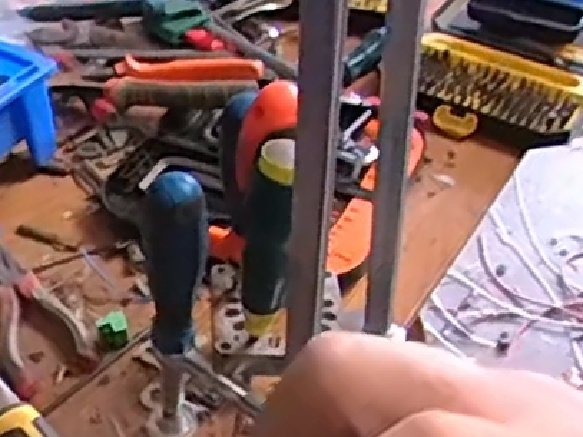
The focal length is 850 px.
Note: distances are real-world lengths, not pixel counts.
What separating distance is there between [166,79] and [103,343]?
0.796 ft

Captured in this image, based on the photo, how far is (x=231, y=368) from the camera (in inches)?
17.70

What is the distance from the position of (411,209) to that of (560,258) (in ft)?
3.022

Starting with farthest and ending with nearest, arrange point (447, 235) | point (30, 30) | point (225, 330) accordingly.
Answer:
point (30, 30), point (447, 235), point (225, 330)

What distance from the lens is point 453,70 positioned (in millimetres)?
759

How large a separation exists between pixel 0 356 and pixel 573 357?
105.5 cm

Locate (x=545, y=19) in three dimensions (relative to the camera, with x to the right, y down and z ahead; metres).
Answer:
(0.228, -0.179, 0.772)

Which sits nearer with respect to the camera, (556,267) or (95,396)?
(95,396)

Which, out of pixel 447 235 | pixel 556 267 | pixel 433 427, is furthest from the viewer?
pixel 556 267

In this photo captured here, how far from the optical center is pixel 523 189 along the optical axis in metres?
1.579

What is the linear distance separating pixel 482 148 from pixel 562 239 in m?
0.903

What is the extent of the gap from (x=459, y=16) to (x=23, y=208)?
0.437 metres

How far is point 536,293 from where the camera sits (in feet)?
4.828

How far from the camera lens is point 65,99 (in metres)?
0.735

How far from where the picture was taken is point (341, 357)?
145mm

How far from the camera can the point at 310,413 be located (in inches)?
5.74

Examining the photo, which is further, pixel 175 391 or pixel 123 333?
pixel 123 333

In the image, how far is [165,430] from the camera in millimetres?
504

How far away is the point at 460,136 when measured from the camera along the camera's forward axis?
2.333 ft

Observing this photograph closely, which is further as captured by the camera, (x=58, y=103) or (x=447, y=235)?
(x=58, y=103)

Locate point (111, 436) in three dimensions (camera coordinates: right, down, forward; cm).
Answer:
(-10.9, 13.1, 50.8)

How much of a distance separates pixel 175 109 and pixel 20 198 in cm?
14.3

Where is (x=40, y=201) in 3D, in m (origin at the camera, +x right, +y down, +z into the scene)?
(-0.197, -0.013, 0.666)
